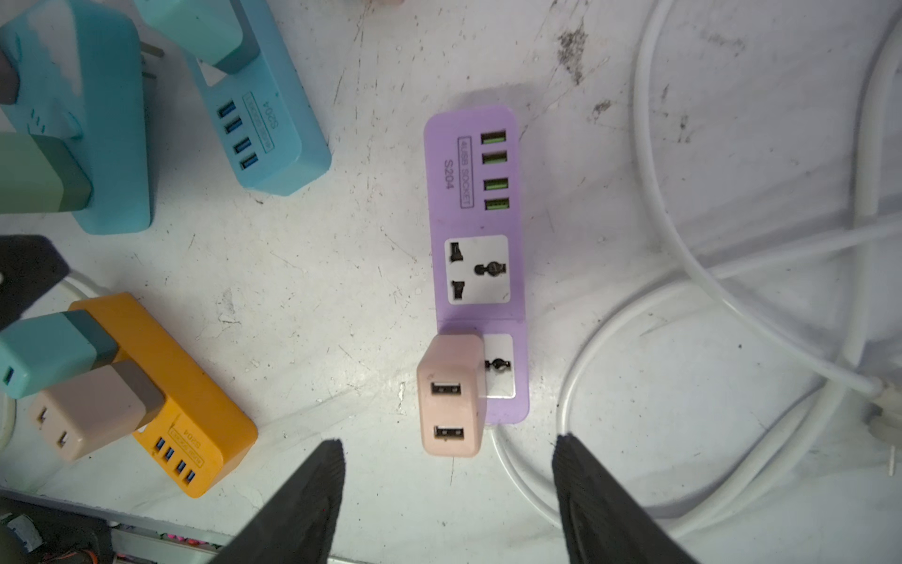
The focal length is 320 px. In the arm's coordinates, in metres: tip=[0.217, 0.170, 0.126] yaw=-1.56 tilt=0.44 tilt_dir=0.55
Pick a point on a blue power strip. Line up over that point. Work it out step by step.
Blue power strip: at (258, 106)
Where the gripper would land: (463, 394)
Offset right in the image ≈ -0.128 m
Offset up in the image ≈ 0.131 m
Image right, in the arm's axes = (cos(yaw), sin(yaw)) = (cos(-1.56), sin(-1.56)) = (0.011, -1.000)
Image up, in the arm's axes = (-sin(yaw), cos(yaw)) = (1.000, 0.011)
Move = offset right * image right + offset up * image up = -0.128 * (0.011, -1.000) + 0.131 * (1.000, 0.011) = (0.130, 0.129) m
New position = tip + move = (0.217, 0.170) + (0.130, 0.129) = (0.347, 0.299) m
Length of the move = sqrt(0.130^2 + 0.129^2) = 0.183 m
Lined up to begin with (within 0.02 m)? 0.183 >= 0.02, so no
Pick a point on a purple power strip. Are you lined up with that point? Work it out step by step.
Purple power strip: at (471, 137)
Where the gripper would land: (463, 394)
Offset right in the image ≈ -0.004 m
Offset up in the image ≈ 0.108 m
Image right, in the arm's axes = (cos(yaw), sin(yaw)) = (cos(-1.56), sin(-1.56)) = (0.011, -1.000)
Image up, in the arm's axes = (-sin(yaw), cos(yaw)) = (1.000, 0.011)
Move = offset right * image right + offset up * image up = -0.004 * (0.011, -1.000) + 0.108 * (1.000, 0.011) = (0.108, 0.005) m
New position = tip + move = (0.217, 0.170) + (0.108, 0.005) = (0.325, 0.175) m
Length of the move = sqrt(0.108^2 + 0.005^2) = 0.108 m
Lined up (within 0.02 m)? 0.108 >= 0.02, so no
